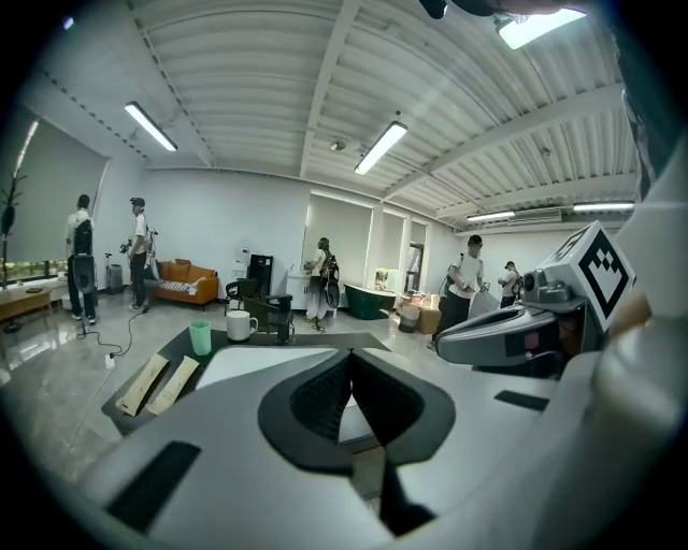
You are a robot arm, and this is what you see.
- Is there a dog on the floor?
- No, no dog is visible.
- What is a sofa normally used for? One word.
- Sitting
- Does the green cup located at [200, 337] appear deeper in the image than the white mug located at [238, 323]? Reply YES or NO.
- NO
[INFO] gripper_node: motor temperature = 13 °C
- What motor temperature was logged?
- The logged motor temperature was 13 °C.
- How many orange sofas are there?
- Just one
- Can you tell how far point [297, 321] is from the camera? Tell me briefly.
- Roughly 2.58 meters from the viewpoint.
- what is distance of point [447, 221] to the camera
Answer in a sentence.
- I'd say 4.23 meters.
- When you look at this picture and think about how far things are from the camera, which would you say is nearer, point [381, 247] or point [266, 266]? Answer in a sentence.
- Point [266, 266] is the nearer one.
